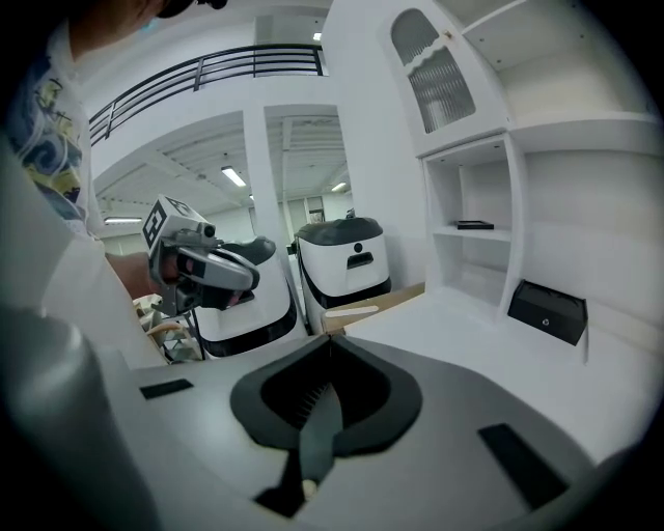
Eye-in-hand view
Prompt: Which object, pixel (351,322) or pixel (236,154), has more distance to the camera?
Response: pixel (236,154)

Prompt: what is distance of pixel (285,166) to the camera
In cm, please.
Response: 293.9cm

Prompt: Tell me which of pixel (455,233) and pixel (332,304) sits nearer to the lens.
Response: pixel (455,233)

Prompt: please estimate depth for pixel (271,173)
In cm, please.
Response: 126.6cm

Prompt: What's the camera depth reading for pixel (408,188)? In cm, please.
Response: 80.8cm

